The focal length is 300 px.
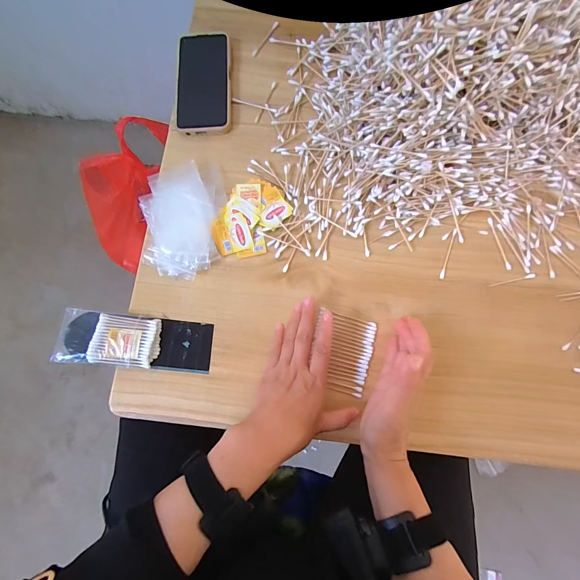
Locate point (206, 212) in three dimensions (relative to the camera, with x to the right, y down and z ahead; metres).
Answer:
(-0.107, -0.100, 0.393)

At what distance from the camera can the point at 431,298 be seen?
1.250ft

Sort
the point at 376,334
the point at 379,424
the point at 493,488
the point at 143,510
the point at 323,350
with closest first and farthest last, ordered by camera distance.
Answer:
the point at 143,510
the point at 379,424
the point at 323,350
the point at 376,334
the point at 493,488

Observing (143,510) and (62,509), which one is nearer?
(143,510)

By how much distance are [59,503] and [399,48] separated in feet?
4.183

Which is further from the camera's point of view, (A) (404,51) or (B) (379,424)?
(A) (404,51)

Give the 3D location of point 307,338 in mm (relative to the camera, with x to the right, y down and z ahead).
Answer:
(20, 55, 345)

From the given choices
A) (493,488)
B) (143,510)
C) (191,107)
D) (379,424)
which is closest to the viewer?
(143,510)

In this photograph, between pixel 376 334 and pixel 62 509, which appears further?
pixel 62 509

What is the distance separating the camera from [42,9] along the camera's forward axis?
3.244 ft

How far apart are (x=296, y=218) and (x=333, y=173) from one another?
8.1 cm

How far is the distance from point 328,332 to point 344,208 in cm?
17.3

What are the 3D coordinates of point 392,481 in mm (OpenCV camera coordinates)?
(91, 170, 271)

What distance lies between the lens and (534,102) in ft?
1.252

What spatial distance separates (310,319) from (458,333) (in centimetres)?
18.2

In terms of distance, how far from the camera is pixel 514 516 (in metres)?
0.788

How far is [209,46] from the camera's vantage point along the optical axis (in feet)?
1.470

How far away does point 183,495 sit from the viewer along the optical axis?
0.243 m

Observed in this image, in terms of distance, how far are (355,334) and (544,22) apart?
0.424 meters

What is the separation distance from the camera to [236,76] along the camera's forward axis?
18.05 inches

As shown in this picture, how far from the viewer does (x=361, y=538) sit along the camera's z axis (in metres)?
0.273

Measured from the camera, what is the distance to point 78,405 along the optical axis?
87.1cm

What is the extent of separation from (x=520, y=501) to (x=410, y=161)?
937mm
